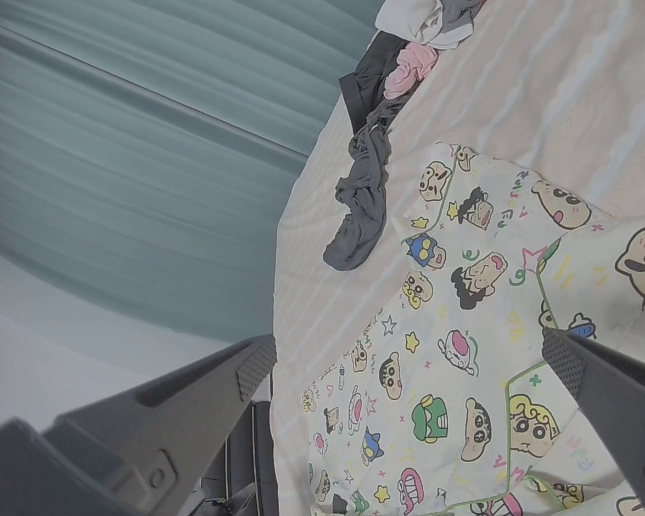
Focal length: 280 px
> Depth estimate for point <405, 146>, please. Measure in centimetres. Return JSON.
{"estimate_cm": 43.1}
